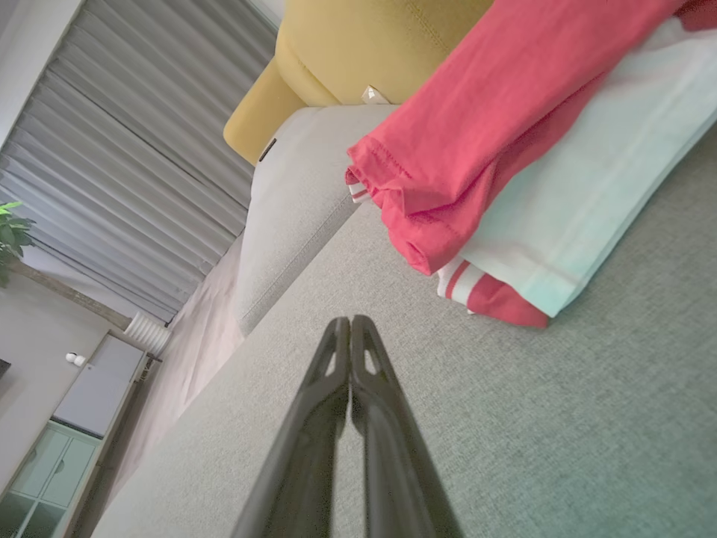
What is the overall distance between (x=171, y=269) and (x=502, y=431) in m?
4.223

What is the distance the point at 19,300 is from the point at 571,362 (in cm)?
398.3

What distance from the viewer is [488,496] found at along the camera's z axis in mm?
138

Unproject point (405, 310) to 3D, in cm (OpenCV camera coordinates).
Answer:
(3.0, 2.7, 23.4)

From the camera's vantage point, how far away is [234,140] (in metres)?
2.788

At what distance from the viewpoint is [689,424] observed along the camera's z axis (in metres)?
0.112

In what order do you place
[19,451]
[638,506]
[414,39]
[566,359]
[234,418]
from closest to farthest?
[638,506] < [566,359] < [234,418] < [414,39] < [19,451]

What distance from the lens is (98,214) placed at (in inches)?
138.08

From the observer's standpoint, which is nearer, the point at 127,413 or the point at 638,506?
the point at 638,506

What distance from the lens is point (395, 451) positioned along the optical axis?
0.204 feet

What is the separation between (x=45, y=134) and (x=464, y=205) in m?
4.286

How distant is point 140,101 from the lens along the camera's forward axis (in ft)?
10.687

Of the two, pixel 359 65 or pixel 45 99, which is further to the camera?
pixel 45 99

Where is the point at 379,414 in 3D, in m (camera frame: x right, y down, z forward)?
(0.004, 0.028, 0.070)

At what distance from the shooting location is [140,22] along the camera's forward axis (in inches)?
120.68

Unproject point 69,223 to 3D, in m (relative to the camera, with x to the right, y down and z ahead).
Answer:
(-2.813, -0.451, 3.476)

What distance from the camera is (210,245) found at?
384.5 cm

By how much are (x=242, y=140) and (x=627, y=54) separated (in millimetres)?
2940

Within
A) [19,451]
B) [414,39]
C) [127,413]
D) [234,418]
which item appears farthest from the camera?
[127,413]

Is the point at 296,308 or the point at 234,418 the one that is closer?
the point at 234,418

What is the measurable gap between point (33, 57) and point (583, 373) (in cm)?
430.8

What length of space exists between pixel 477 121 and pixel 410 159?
0.114ft

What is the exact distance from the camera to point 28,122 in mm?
3118
